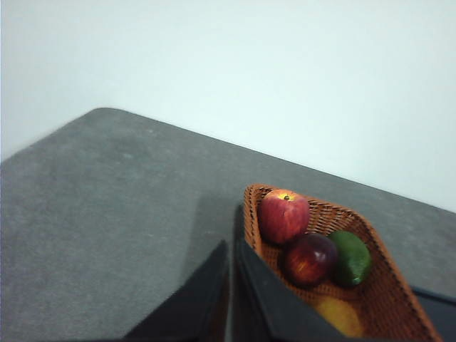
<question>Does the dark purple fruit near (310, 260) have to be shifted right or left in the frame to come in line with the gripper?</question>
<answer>Left.</answer>
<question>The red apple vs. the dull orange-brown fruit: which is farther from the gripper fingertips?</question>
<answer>The red apple.</answer>
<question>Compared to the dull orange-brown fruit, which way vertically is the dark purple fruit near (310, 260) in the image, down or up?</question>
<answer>Up.</answer>
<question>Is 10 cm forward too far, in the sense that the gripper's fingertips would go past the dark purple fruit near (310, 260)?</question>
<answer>No.</answer>
